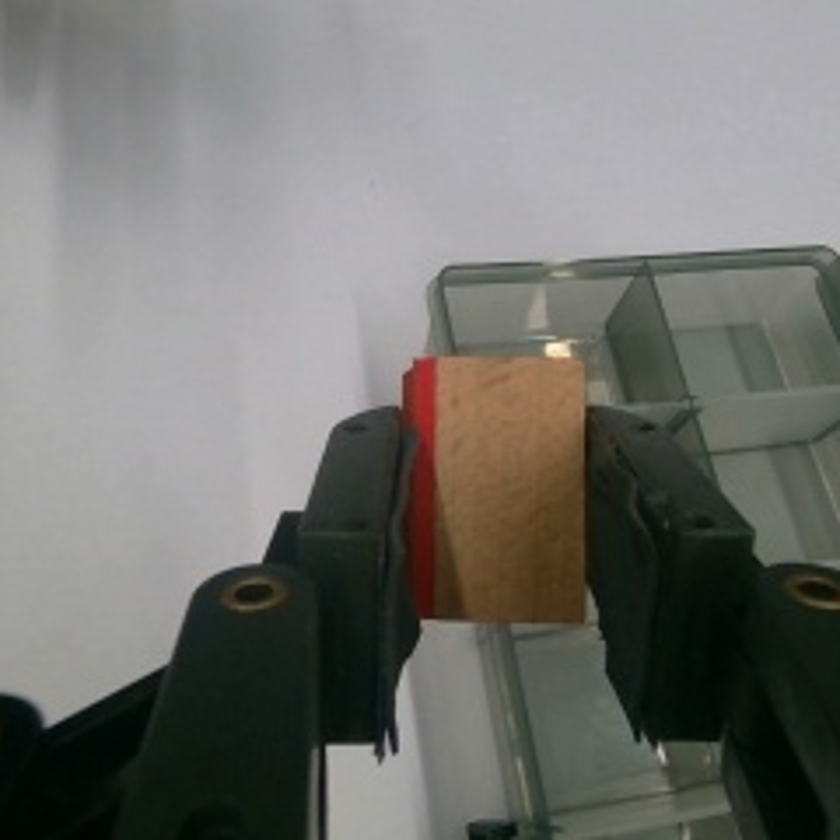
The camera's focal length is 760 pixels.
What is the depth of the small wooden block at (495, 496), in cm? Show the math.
True size ≈ 2.9 cm
Opposite edges: (495, 358), (495, 621)
Apparent size = 621 − 358 = 263 px
Distance from the camera = focal length × true size ÷ apparent size = 760 × 2.9 ÷ 263 = 8.4 cm
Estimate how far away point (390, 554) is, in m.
0.074
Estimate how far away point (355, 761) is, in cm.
19.9
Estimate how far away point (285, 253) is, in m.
0.263
